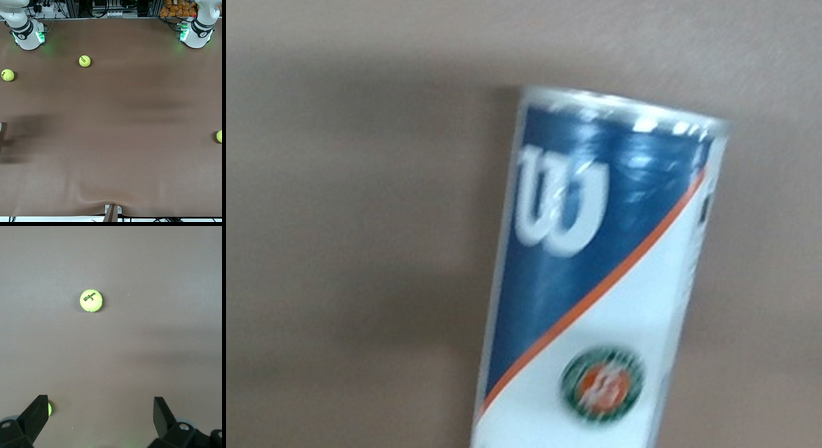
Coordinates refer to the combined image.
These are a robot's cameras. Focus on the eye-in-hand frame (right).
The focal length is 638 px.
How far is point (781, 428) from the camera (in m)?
0.306
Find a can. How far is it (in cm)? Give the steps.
Pixel: (588, 399)
Opposite edges: (485, 353), (668, 381)
Size in pixels = sqrt((668 - 485)**2 + (381 - 353)**2) = 185 px
Actual size ~ 6.8 cm
Distance = focal length * actual size / size in pixels = 638 * 6.8 / 185 = 23.5 cm
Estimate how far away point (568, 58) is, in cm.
26.1
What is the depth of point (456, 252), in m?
0.282
